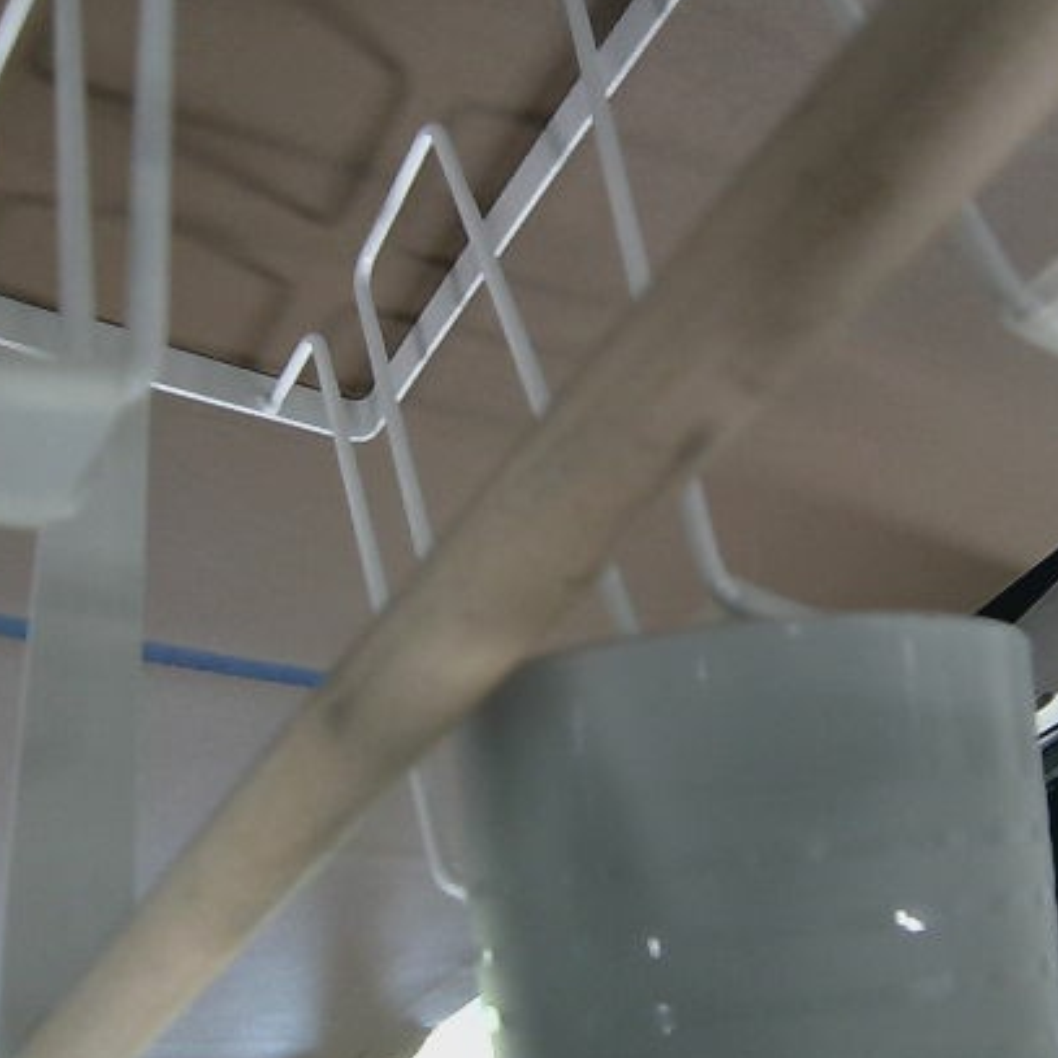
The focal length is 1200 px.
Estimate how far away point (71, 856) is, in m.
0.199
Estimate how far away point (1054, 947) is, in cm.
12.7
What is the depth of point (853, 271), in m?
0.084
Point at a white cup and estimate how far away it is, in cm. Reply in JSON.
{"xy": [760, 851], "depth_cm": 10.8}
